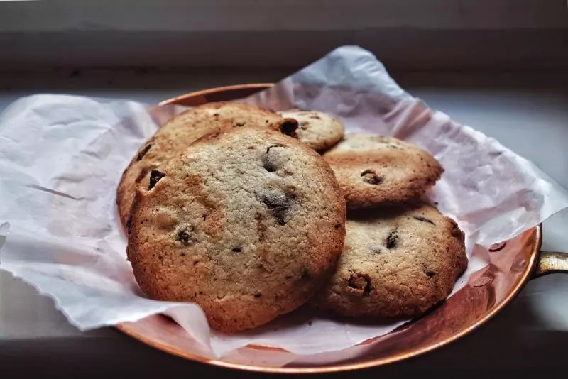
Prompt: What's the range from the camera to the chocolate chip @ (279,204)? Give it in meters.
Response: The camera is 0.312 m from the chocolate chip @ (279,204).

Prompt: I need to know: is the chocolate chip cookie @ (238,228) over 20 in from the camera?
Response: no

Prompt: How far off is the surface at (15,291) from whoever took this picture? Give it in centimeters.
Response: Estimated at 33.5 cm.

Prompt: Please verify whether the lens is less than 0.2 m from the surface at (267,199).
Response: no

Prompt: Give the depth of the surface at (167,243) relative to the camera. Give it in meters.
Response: I'd say 0.311 m.

